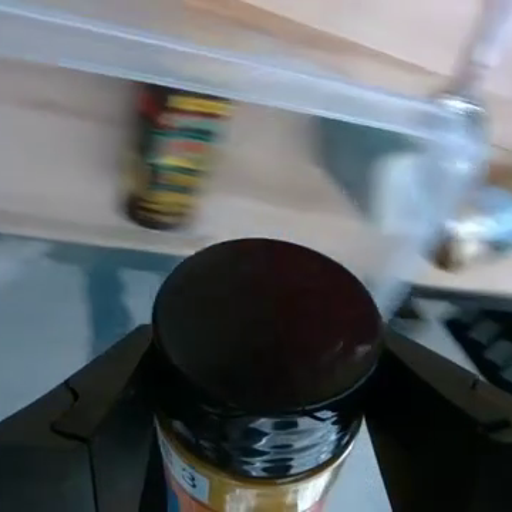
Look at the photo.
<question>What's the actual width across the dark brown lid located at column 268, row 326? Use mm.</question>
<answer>41 mm.</answer>
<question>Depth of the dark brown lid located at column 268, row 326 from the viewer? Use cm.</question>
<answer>8.3 cm.</answer>
